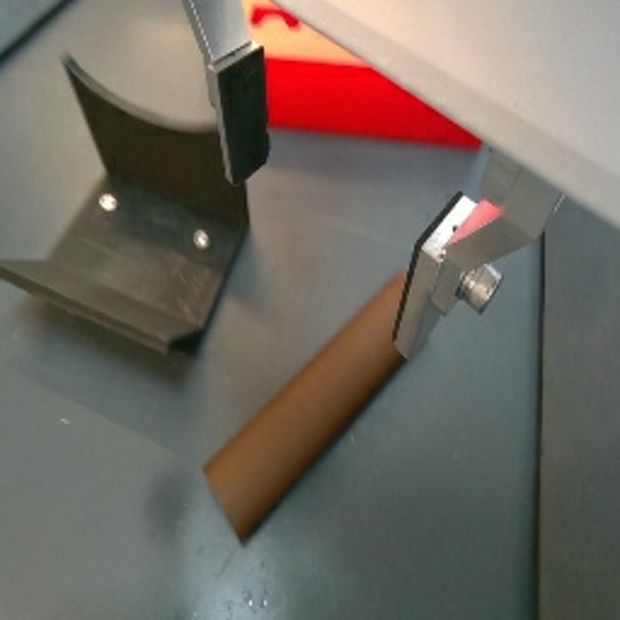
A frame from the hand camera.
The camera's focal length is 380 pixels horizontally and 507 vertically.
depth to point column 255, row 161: 6.9 in
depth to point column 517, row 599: 7.3 in
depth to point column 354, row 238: 11.0 in
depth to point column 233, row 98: 6.0 in
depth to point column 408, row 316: 4.7 in
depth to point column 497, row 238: 3.6 in
